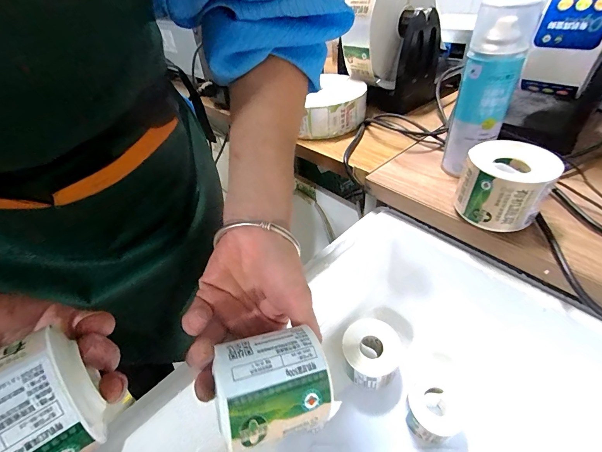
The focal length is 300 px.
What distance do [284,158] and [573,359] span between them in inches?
13.62

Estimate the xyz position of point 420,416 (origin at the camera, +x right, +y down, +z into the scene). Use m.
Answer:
(0.146, 0.232, 0.367)

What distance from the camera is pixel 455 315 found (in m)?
0.40

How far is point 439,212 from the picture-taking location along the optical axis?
1.112ft

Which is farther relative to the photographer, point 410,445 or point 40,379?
point 410,445

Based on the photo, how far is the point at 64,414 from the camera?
135 millimetres

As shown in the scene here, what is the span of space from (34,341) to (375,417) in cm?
42.0

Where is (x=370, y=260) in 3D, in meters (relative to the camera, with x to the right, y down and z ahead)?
(0.107, 0.053, 0.461)

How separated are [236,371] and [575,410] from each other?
38.3cm

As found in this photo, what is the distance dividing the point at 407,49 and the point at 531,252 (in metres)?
0.37

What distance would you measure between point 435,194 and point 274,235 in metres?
0.23

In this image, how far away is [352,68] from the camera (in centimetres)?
52.8

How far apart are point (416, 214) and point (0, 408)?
364mm

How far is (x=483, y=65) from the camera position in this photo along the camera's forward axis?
0.29 metres

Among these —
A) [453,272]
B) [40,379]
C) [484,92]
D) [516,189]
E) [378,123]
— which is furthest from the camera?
[378,123]

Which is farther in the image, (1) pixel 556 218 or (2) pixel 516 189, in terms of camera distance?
(1) pixel 556 218

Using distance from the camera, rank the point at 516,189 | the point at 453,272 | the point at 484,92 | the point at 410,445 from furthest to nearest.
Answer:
the point at 410,445 > the point at 453,272 > the point at 484,92 > the point at 516,189

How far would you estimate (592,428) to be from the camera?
310 mm

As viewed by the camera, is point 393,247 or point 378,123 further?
point 378,123

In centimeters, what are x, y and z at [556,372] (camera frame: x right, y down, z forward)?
(27.3, 15.7, 32.2)

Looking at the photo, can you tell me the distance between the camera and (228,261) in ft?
0.73

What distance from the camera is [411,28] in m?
0.47

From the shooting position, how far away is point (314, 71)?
270 mm
